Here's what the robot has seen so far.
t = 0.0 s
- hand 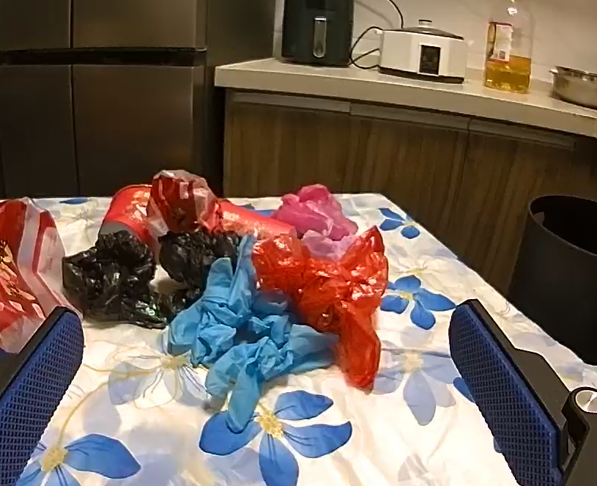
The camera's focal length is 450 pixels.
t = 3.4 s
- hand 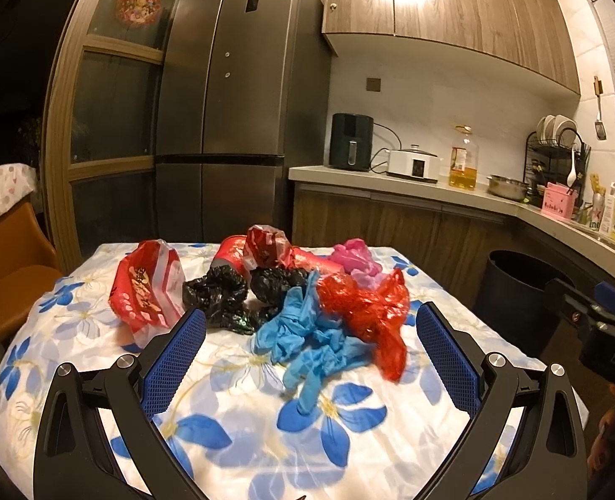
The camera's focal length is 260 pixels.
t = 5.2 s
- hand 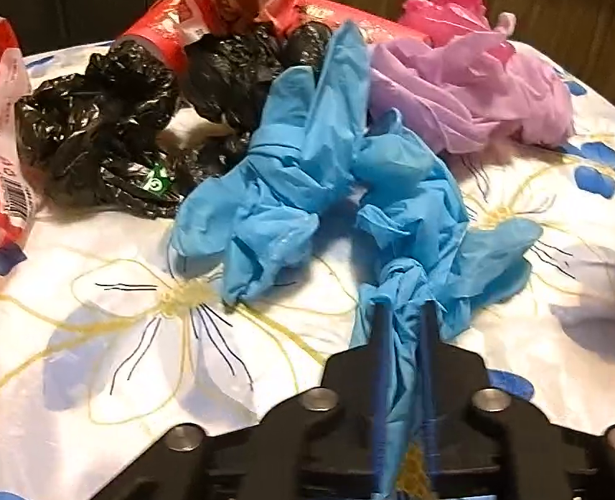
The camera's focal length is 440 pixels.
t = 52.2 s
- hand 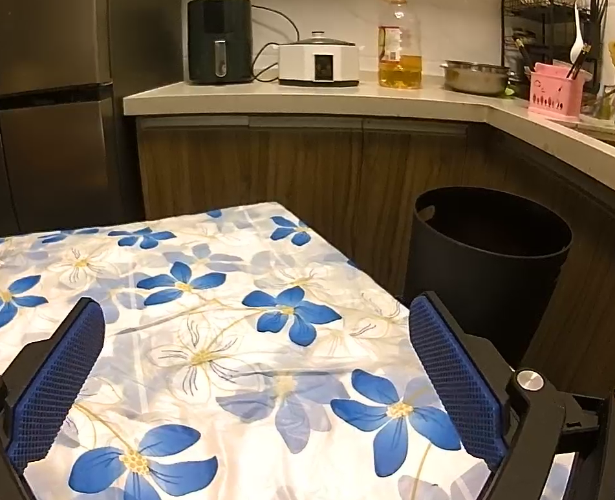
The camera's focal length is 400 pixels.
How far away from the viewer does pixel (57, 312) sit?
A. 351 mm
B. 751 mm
A. 351 mm
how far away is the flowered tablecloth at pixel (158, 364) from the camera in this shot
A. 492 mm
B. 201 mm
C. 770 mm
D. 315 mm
D. 315 mm
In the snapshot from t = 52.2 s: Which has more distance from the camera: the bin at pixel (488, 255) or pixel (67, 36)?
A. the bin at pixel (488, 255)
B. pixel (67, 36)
B. pixel (67, 36)
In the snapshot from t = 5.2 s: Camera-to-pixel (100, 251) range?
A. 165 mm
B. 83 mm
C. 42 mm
A. 165 mm
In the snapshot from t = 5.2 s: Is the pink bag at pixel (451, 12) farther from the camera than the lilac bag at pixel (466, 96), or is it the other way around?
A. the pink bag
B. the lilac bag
A. the pink bag
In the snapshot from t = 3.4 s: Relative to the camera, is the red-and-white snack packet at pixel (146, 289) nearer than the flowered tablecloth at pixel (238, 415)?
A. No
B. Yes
A. No
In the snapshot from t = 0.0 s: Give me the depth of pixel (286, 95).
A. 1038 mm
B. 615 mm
A. 1038 mm
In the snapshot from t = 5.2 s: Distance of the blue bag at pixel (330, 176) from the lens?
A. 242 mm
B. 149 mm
B. 149 mm
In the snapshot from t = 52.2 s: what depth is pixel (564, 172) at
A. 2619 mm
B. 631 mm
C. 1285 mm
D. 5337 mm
B. 631 mm
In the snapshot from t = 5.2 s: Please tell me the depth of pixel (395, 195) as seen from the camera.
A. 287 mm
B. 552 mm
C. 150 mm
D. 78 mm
C. 150 mm
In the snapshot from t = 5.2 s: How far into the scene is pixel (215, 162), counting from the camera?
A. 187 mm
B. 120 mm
A. 187 mm
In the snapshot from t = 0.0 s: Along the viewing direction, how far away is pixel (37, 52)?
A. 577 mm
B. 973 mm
B. 973 mm
